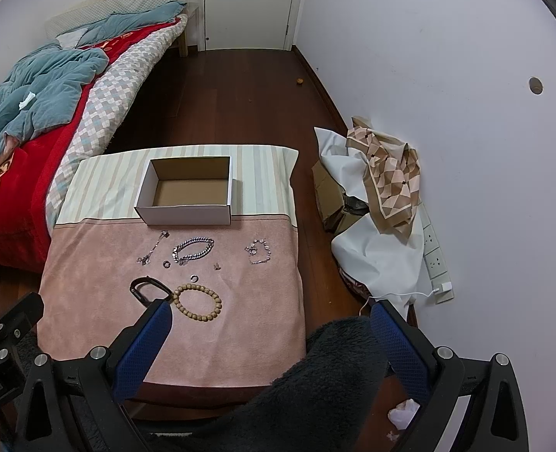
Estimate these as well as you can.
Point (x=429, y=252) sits 70 cm from the camera.
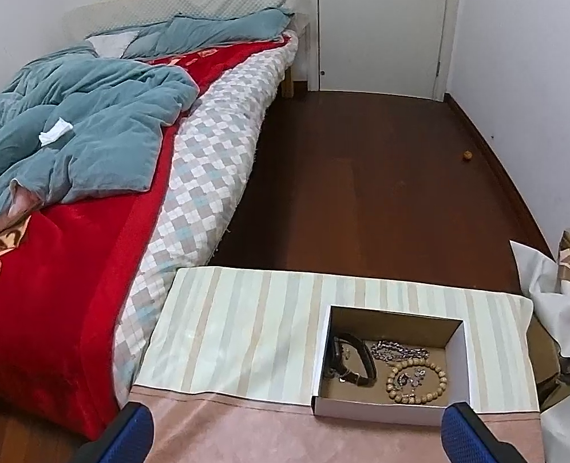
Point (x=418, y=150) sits 164 cm from the camera.
